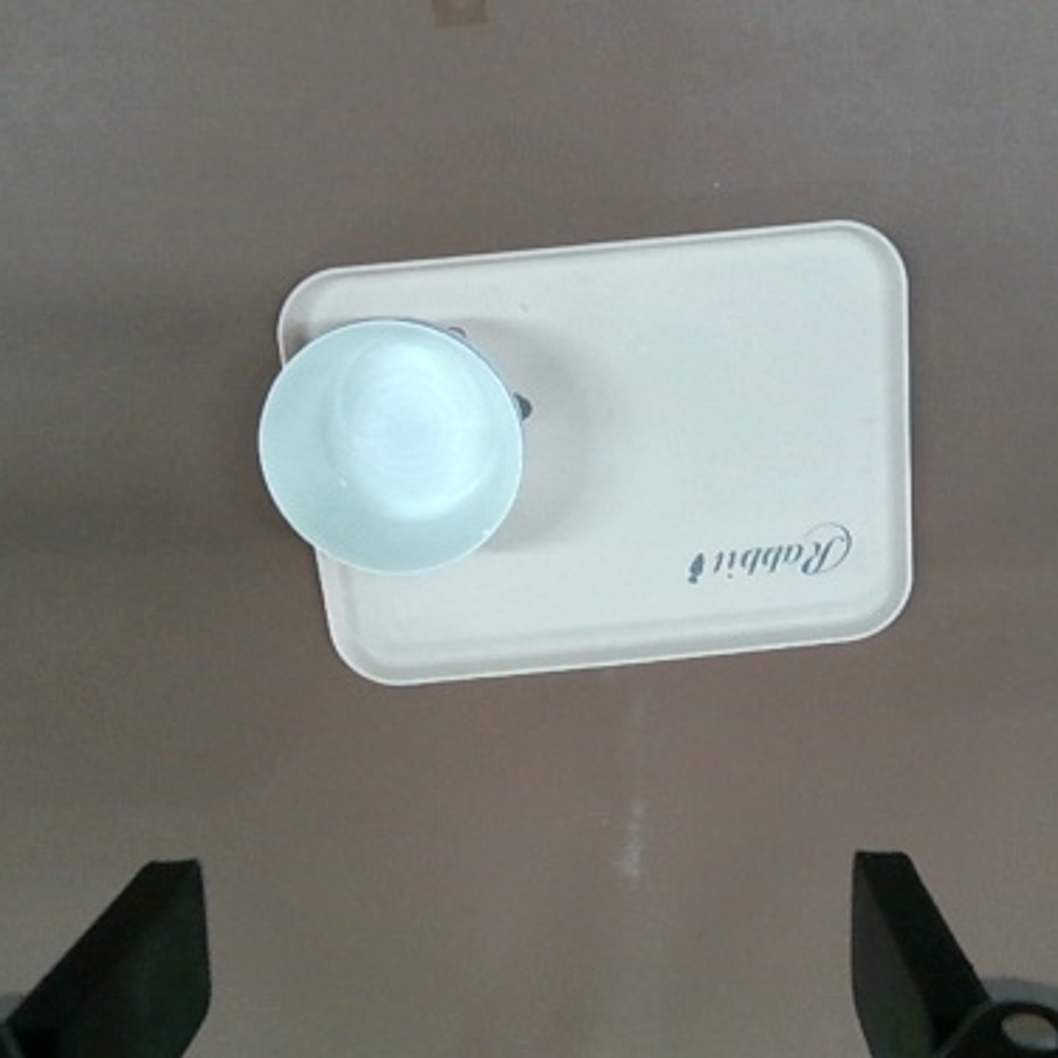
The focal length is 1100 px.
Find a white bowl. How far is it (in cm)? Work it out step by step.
Pixel: (390, 421)
Edge pixels: (260, 445), (520, 445)
Span in the image = 520 - 260 = 260 px
Real span ~ 11.8 cm
Distance from the camera = focal length * real span / span in the image = 1100 * 11.8 / 260 = 49.9 cm
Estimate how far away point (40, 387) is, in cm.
54.3
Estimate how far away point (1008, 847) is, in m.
0.632
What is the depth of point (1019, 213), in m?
0.534
